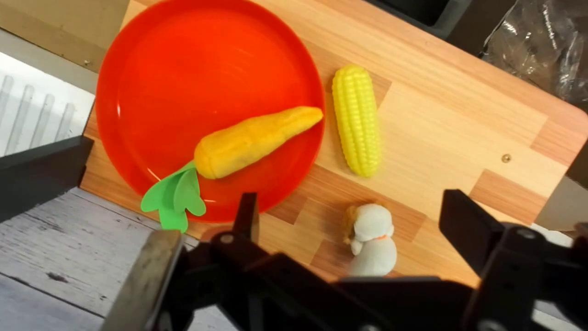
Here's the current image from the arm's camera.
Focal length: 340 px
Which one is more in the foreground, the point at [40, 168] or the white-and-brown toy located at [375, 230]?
the point at [40, 168]

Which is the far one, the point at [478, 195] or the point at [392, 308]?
the point at [478, 195]

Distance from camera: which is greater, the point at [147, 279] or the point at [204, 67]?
the point at [204, 67]

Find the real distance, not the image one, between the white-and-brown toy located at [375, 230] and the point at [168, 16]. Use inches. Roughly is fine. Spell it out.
nine inches

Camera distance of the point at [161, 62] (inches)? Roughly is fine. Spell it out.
eleven inches

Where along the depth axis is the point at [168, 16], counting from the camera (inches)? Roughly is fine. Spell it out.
eleven inches

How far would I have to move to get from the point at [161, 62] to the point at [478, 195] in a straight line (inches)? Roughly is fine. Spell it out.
twelve inches

